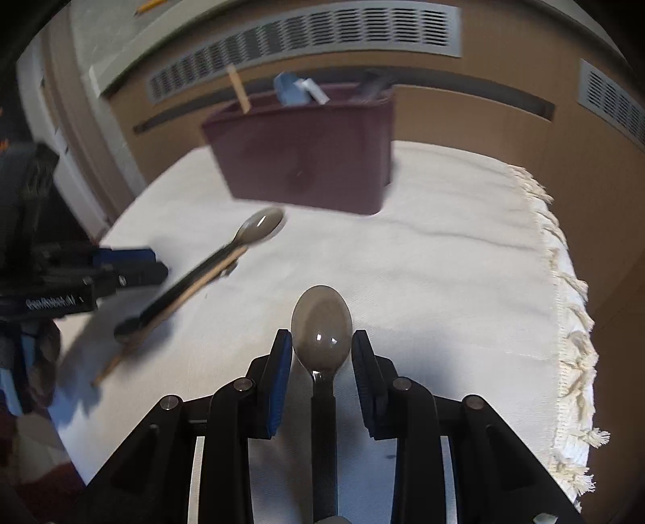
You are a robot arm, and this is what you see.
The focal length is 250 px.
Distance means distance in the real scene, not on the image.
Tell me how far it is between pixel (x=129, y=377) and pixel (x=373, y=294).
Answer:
20.4 centimeters.
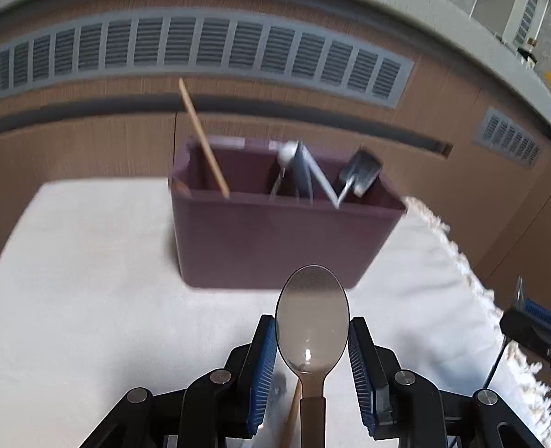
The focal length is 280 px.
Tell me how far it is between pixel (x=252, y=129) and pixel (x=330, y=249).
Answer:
20.0 centimeters.
